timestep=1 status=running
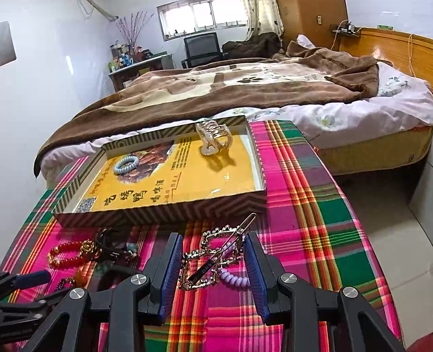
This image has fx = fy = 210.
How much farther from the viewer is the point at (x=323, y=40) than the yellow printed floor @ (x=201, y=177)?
My estimate is 47.7 inches.
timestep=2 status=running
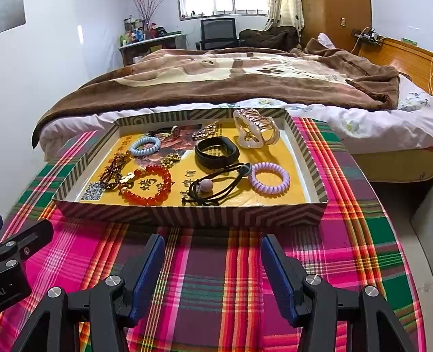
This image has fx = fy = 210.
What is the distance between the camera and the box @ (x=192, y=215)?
The camera is 7.7 inches from the box @ (x=192, y=215).
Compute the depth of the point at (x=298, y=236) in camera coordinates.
The depth is 7.6 inches.
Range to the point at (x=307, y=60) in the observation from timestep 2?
48.2 inches.
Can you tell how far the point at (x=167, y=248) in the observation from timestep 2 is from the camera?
That's 7.6 inches.
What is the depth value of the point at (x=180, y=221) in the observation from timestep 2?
8.0 inches.
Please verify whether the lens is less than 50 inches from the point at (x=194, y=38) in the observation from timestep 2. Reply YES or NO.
NO.
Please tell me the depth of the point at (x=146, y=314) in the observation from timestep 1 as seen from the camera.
2.4 inches or so.
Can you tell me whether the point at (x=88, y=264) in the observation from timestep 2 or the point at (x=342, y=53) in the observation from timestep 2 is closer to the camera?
I'd say the point at (x=88, y=264) in the observation from timestep 2.
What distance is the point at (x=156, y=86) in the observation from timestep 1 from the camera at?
45.9 inches from the camera.
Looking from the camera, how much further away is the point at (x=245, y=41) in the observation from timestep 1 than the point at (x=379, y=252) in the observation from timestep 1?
Estimated 61.7 inches.
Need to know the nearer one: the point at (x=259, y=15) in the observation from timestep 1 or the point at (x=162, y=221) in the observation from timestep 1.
The closer one is the point at (x=162, y=221) in the observation from timestep 1.
